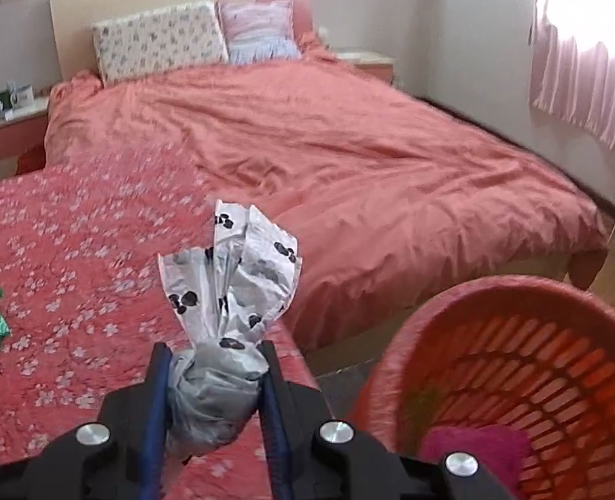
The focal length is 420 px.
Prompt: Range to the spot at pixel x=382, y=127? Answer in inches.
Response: 51.8 in

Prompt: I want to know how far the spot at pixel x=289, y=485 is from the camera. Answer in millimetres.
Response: 70 mm

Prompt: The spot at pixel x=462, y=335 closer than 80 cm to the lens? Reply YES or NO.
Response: YES

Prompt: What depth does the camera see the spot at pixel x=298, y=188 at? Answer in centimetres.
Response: 93.7 cm

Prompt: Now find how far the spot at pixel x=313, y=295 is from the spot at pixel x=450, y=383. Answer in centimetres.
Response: 33.8 cm

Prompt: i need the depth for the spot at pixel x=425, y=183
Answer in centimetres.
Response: 96.7 cm

